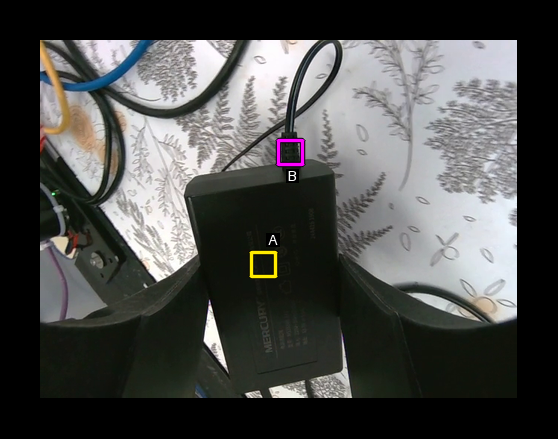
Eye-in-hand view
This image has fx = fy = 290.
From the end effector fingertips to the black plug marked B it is 5.6 cm.
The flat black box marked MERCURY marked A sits 3.0 cm from the gripper's fingertips.
